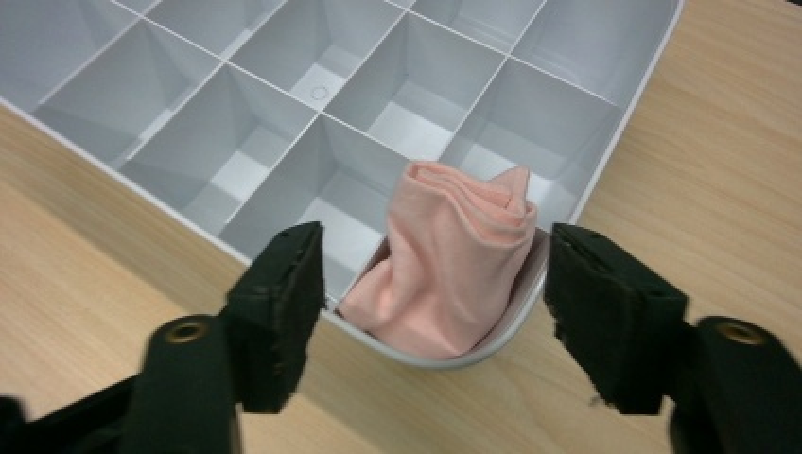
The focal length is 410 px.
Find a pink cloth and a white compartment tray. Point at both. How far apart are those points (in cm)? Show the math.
Pink cloth: pixel (426, 299), depth: about 16.7 cm
White compartment tray: pixel (258, 108), depth: about 24.0 cm
Gap across the image: about 13.6 cm
Depth gap = 24.0 - 16.7 = 7.3 cm
Distance = sqrt(gap across the image^2 + depth gap^2) = sqrt(13.6^2 + 7.3^2) = 15.4 cm
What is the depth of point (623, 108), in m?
0.182
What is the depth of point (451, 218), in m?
0.156
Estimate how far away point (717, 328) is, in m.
0.065
